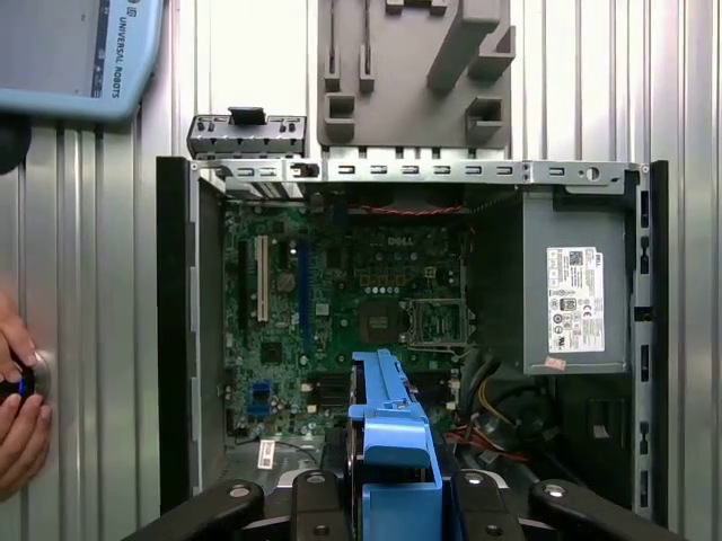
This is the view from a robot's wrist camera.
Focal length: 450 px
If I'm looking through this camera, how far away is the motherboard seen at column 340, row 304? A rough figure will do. approx. 46 cm
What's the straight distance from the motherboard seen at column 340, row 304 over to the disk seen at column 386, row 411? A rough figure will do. approx. 33 cm
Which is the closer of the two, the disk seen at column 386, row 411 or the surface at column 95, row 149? the disk seen at column 386, row 411
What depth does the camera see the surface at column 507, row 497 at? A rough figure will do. approx. 10 cm
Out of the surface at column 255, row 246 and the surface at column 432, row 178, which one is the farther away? the surface at column 255, row 246
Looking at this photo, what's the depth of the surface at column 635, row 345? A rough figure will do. approx. 32 cm
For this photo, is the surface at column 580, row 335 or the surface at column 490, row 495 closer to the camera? the surface at column 490, row 495
